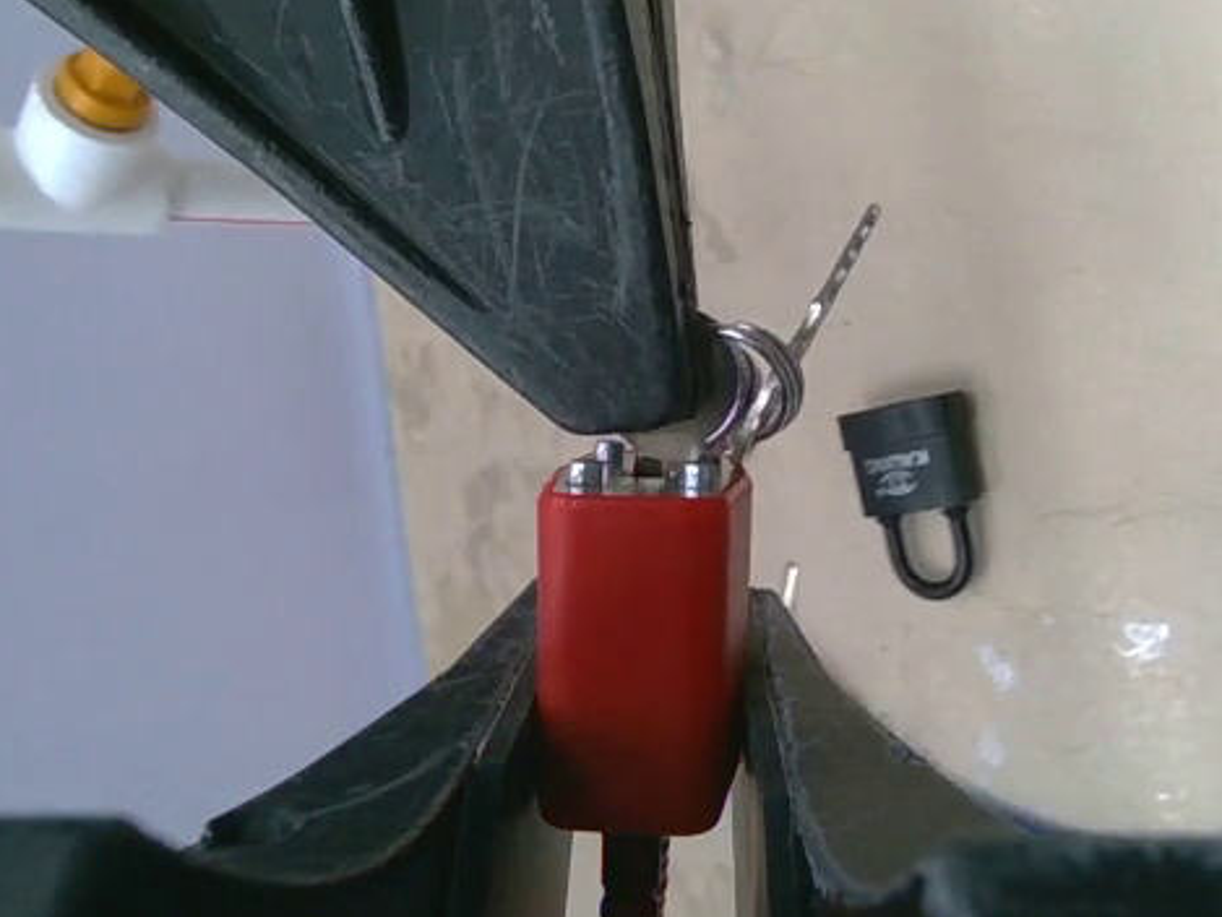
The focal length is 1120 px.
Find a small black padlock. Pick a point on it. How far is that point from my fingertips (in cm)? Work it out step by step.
Where the fingertips would meet: at (658, 603), depth ≈ 14.8 cm
Small black padlock: at (910, 441), depth ≈ 47.8 cm
Forward = object depth - fingertip depth = 47.8 - 14.8 = 33.0 cm
Right of the fingertips ≈ 9.0 cm
Down from the fingertips ≈ -1.5 cm
Total distance = √(forward² + right² + down²) = √(33.0² + 9.0² + (-1.5)²) = 34.2 cm
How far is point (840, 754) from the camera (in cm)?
8.7
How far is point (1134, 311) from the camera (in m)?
0.43
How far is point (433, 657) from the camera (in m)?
0.79
